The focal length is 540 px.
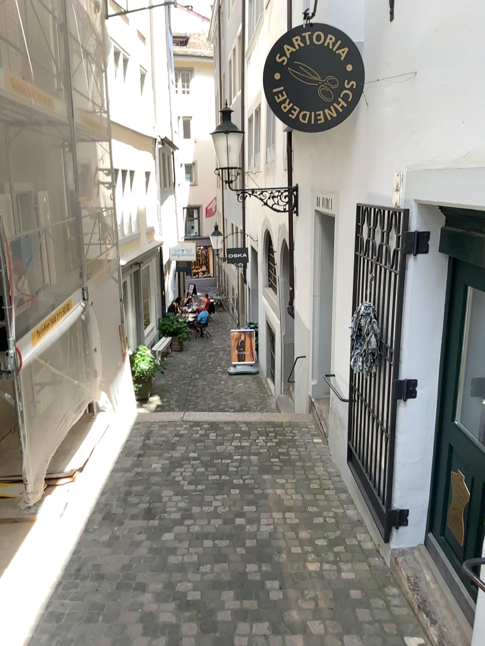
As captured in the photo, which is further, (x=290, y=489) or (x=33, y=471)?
(x=290, y=489)

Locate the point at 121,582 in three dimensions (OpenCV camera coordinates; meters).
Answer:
(-0.75, 1.60, 3.29)

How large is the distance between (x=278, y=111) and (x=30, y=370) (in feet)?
8.69

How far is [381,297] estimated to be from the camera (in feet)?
11.1

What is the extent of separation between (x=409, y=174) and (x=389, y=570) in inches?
93.9

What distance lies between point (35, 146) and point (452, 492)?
3895 mm

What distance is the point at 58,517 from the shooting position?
4141 millimetres

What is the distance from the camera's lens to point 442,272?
2.96 meters

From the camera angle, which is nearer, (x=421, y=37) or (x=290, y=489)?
(x=421, y=37)

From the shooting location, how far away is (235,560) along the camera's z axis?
11.6 feet

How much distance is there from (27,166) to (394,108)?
8.97 ft

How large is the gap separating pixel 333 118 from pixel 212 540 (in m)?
2.92

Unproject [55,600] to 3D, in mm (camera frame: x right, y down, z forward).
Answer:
(-1086, 1617, 3121)

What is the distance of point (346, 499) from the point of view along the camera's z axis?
4422mm

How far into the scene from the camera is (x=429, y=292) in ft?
9.80

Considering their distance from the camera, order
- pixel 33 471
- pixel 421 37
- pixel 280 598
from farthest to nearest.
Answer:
pixel 33 471 > pixel 280 598 > pixel 421 37

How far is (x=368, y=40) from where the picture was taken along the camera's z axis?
3512 mm

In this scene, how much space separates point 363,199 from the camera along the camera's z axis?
3928 millimetres

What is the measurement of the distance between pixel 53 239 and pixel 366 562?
3594 mm

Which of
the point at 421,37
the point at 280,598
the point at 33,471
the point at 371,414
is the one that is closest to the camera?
the point at 421,37

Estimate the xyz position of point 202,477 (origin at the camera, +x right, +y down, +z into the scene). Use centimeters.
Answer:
(-38, 142, 491)

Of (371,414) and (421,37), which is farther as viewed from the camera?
(371,414)

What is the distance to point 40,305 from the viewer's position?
450 centimetres
